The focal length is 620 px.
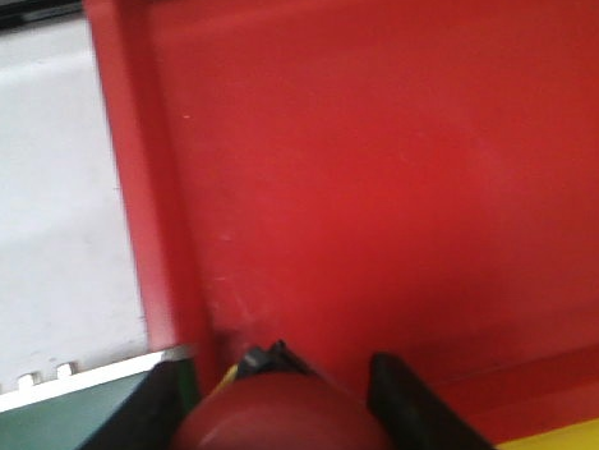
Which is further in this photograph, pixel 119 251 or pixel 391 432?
pixel 119 251

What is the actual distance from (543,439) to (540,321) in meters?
0.05

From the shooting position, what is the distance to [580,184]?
29.9cm

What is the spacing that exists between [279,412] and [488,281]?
22.0cm

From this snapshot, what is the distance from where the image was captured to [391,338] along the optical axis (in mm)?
280

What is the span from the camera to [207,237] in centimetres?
28.6

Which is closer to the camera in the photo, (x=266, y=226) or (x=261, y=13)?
(x=266, y=226)

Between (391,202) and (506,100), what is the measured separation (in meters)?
0.08

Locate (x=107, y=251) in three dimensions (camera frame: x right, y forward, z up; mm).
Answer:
(-88, 285, -12)

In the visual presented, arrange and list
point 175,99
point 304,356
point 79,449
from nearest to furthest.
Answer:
point 79,449 < point 304,356 < point 175,99

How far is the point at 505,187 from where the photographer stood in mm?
297

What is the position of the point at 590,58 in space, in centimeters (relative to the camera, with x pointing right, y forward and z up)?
(14.1, 31.2, 8.0)

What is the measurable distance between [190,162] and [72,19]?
9.5cm

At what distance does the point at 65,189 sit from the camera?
0.957 ft

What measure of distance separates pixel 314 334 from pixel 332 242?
0.04 m

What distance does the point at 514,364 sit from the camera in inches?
11.08

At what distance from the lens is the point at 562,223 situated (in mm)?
295

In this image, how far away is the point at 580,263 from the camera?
292mm

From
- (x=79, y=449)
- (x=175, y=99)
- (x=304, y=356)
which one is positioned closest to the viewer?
(x=79, y=449)

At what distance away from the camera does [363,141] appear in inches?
11.78

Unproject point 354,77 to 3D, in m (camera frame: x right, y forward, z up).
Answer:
(0.026, 0.306, 0.071)

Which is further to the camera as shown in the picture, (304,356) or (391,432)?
(304,356)
